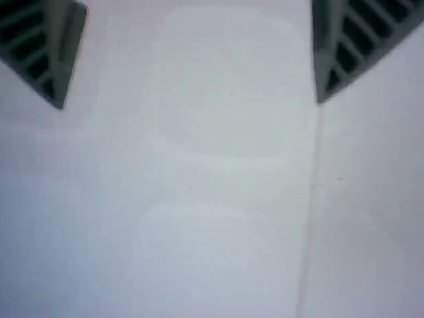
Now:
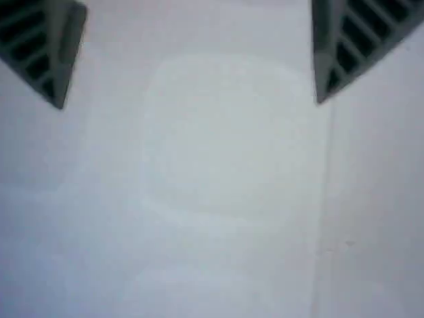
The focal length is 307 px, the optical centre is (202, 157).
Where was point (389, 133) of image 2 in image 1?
[368, 164]
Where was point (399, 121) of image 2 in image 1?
[378, 153]
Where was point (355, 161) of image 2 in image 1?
[339, 190]
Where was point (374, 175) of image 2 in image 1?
[357, 203]
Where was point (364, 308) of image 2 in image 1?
out of view
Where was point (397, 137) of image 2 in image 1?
[377, 168]
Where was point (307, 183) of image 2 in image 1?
[296, 210]
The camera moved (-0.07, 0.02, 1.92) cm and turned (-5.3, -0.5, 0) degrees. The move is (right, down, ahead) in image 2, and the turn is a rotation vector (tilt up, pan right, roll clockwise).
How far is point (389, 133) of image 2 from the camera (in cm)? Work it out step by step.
Match in image 1: (368, 164)
Lens distortion: small
With the camera's turn undone = (368, 164) rotated by (5.3, 0.5, 0) degrees = (372, 136)
Parallax in x = 372 - 389 = -17 px
Pixels from centre = 372 - 202 = 170 px
Depth = (focal length · move right - pixels from centre · move ahead) / parallax = (307 · (-0.07) - 170 · 1.92) / (-17) = (-21.49 - 326.4) / (-17) = -347.89 / (-17) = 20.5 cm
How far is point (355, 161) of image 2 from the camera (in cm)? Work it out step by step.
Match in image 1: (339, 190)
Lens distortion: small
With the camera's turn undone = (339, 190) rotated by (5.3, 0.5, 0) degrees = (341, 162)
Parallax in x = 341 - 355 = -14 px
Pixels from centre = 341 - 202 = 139 px
Depth = (focal length · move right - pixels from centre · move ahead) / parallax = (307 · (-0.07) - 139 · 1.92) / (-14) = (-21.49 - 266.88) / (-14) = -288.37 / (-14) = 20.6 cm
